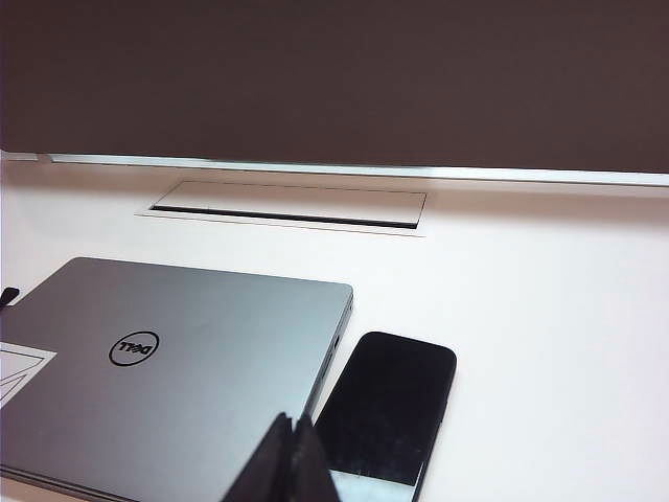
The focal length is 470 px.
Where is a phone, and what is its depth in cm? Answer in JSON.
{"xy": [379, 418], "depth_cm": 32.9}
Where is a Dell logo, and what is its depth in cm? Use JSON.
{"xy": [138, 345], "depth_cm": 40.1}
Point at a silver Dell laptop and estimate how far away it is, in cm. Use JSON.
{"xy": [161, 371], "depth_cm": 37.5}
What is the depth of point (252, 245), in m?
0.561
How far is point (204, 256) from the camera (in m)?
0.547
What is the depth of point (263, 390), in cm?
35.0
